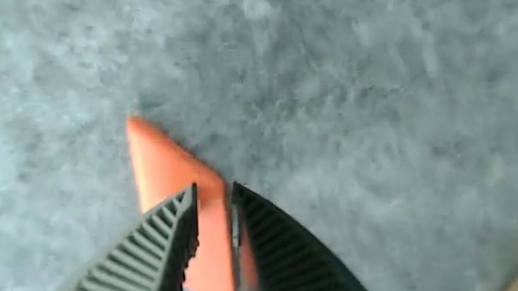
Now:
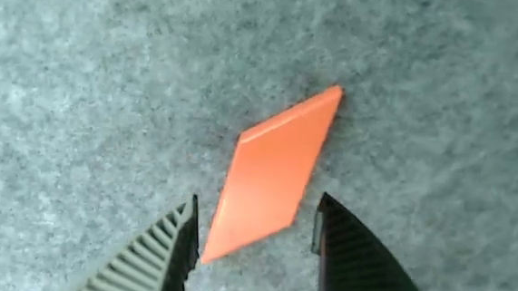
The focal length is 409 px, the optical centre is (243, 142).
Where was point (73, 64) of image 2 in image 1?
out of view
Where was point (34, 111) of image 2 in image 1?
out of view
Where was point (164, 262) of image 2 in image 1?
on the gripper
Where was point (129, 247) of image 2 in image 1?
on the gripper
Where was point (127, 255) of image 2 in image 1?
on the gripper
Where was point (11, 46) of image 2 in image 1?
out of view
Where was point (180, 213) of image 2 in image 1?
on the gripper
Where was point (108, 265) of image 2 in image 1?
on the gripper
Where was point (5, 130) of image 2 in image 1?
out of view
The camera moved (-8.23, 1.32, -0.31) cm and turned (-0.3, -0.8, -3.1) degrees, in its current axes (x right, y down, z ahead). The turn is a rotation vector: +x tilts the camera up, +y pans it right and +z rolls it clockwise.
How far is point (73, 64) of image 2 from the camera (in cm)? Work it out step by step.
Match in image 1: out of view, so can't triangulate
Depth by eye ≈ 12.8 cm
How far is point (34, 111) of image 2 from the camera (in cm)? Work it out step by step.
Match in image 1: out of view, so can't triangulate
Depth by eye ≈ 13.3 cm
